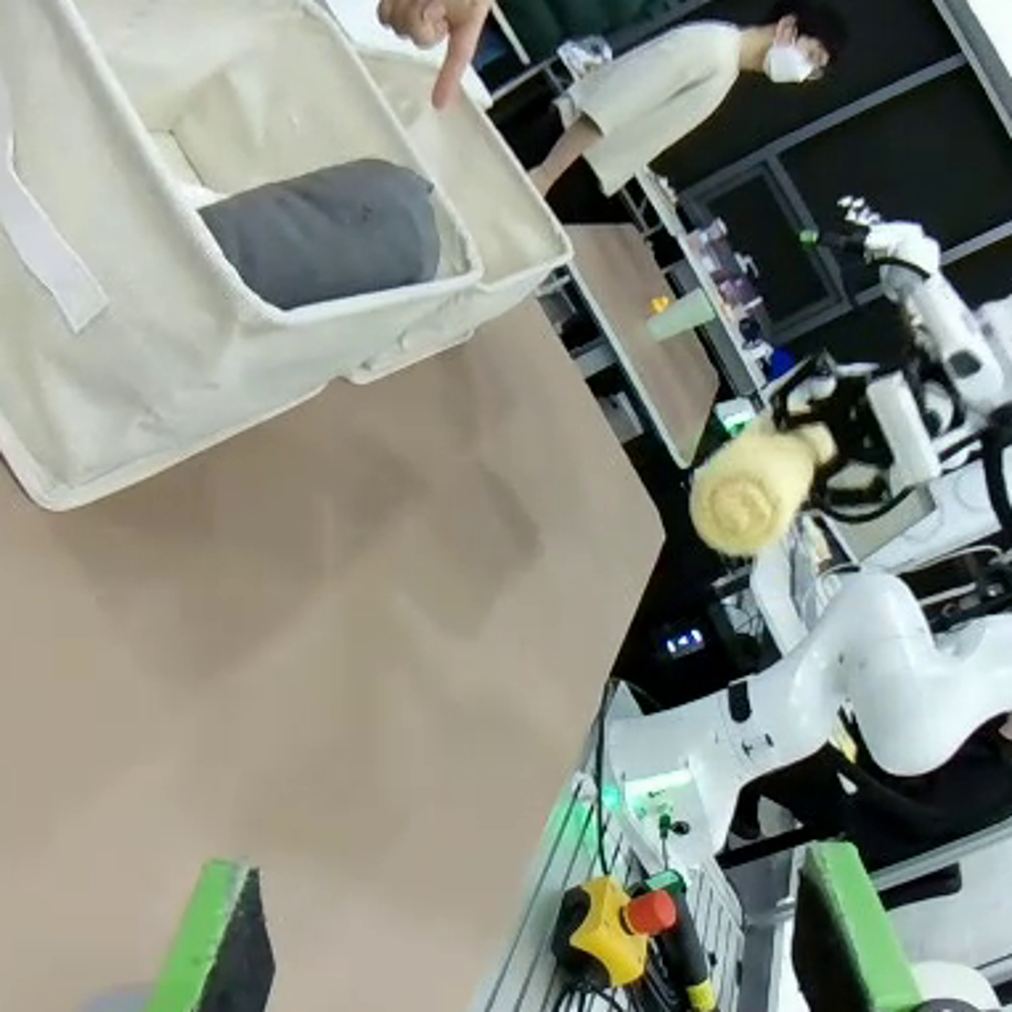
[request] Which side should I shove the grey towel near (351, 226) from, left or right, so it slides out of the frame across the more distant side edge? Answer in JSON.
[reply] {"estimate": "left"}
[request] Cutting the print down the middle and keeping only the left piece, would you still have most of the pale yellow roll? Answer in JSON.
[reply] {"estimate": "no"}
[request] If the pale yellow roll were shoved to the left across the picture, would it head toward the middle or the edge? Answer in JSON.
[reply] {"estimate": "the middle"}
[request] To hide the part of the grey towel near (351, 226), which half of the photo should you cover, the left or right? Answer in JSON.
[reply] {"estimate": "left"}
